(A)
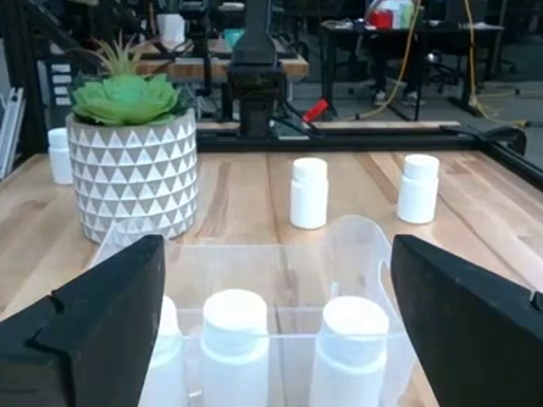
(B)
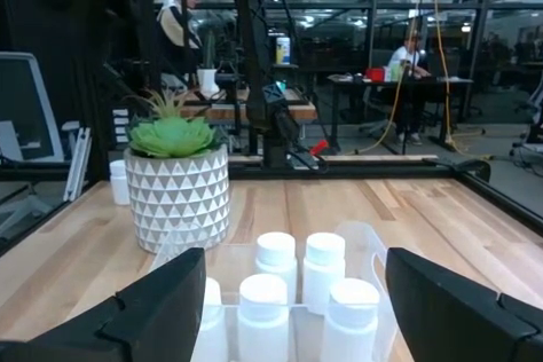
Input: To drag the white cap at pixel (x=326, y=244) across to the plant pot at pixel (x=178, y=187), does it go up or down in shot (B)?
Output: up
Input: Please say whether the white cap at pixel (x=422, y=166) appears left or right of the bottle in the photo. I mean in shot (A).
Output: right
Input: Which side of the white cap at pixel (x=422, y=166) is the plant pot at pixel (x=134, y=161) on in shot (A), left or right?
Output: left
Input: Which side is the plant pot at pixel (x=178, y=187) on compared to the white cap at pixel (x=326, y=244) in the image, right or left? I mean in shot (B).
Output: left
